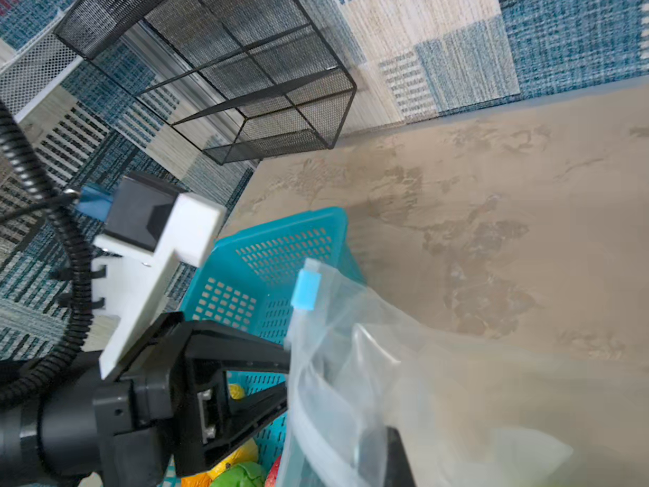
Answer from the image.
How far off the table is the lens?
342 mm
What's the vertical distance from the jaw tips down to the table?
251 mm
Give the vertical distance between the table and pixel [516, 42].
62 mm
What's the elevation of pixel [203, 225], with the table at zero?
269 mm
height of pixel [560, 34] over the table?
56 mm
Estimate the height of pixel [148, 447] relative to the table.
244 mm
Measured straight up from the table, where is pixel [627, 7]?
64 mm
